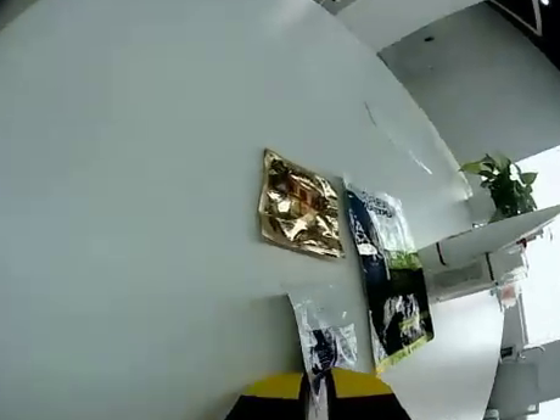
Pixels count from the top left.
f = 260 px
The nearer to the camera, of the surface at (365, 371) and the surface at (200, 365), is the surface at (200, 365).
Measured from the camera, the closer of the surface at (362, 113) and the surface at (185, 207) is the surface at (185, 207).
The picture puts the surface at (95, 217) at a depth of 8.9 cm.
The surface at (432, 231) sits 35.7 cm from the camera.
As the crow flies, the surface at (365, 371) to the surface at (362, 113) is 32.3 cm.
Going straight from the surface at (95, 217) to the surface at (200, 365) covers 7.7 cm.
